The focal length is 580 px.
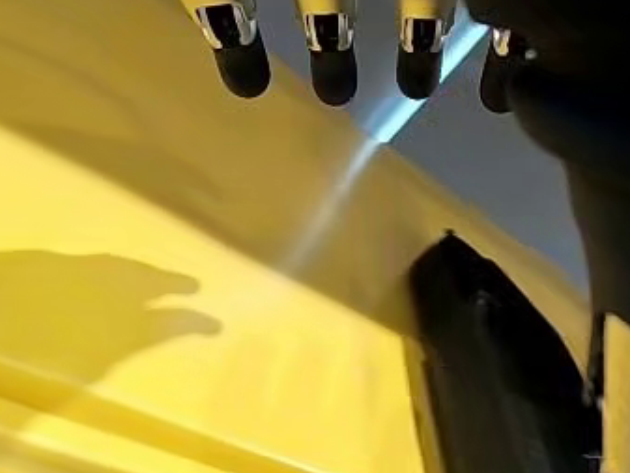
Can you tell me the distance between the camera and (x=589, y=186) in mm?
61

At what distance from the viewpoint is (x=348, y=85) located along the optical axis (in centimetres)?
19.3

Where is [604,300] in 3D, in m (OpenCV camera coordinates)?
(0.035, 0.008, 0.069)

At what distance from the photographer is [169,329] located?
6.28 inches

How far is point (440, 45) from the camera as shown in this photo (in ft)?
0.574

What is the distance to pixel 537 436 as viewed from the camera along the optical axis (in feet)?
0.620

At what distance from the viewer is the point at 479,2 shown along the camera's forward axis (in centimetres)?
6.2

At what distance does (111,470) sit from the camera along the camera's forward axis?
129mm

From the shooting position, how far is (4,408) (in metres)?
0.123

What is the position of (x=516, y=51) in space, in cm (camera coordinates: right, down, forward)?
(5.1, -4.7, 14.3)

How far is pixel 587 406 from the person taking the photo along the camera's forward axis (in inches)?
8.29

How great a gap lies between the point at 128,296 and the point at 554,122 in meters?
0.127

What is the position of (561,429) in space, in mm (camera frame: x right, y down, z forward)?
(85, 66, 197)
